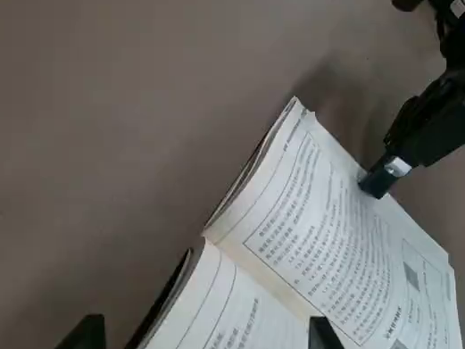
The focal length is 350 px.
How far off is the book at <295, 246> from the hand's fingertips?
A) 6.2 cm
B) 9.5 cm
Answer: B
